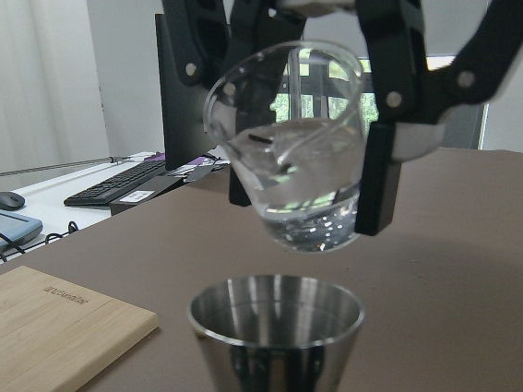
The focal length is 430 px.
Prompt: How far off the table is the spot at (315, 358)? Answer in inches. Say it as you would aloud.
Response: Eight inches.

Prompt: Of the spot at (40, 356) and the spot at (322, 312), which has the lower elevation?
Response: The spot at (40, 356).

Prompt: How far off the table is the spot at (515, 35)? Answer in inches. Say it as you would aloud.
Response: Eleven inches.

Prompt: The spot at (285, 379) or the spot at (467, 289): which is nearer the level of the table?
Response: The spot at (467, 289).

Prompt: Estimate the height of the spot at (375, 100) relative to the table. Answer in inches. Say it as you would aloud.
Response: Ten inches.

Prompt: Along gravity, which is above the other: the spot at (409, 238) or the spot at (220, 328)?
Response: The spot at (220, 328).

